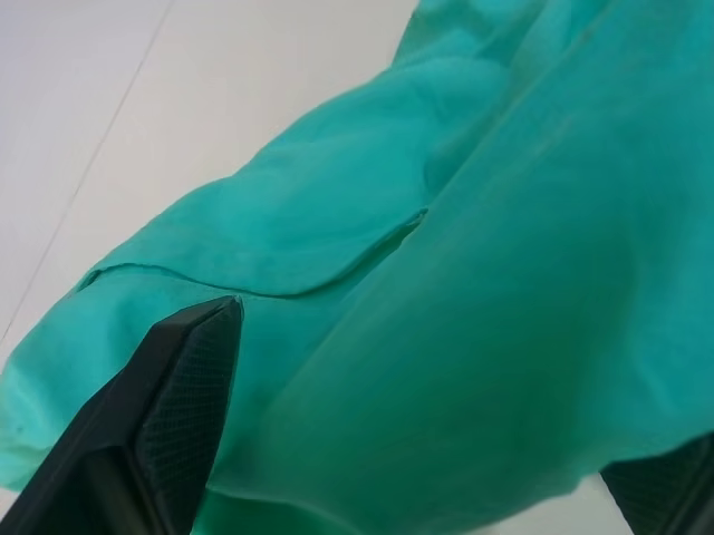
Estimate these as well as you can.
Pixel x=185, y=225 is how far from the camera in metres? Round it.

Looks like 0.14m.

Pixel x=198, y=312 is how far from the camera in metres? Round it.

Looks like 0.08m.

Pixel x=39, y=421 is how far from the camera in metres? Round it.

Looks like 0.10m.

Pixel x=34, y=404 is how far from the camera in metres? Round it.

Looks like 0.10m.

